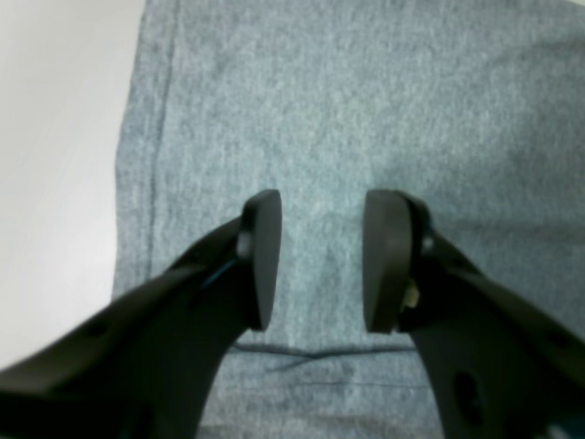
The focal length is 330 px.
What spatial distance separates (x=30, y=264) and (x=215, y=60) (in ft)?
0.53

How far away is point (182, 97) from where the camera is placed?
204 mm

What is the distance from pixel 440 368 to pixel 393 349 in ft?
0.37

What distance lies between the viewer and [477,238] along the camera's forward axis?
0.19m

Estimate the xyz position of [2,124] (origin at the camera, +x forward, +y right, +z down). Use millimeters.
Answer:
(216, -169, -56)

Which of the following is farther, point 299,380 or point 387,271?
point 299,380

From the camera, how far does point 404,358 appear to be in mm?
185

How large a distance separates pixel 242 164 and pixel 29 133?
12.7cm

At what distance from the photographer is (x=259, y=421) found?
19.1 centimetres

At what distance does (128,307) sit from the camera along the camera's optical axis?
0.07 metres

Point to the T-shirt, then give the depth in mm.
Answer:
(426, 122), 192 mm

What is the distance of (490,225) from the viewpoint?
0.19 meters

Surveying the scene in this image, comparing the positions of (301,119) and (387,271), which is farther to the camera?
(301,119)

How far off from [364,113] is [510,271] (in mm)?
131

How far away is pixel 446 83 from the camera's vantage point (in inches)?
7.52

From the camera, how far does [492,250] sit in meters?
0.19

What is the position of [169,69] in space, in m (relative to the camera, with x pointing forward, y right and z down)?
(0.204, -0.071, -0.087)
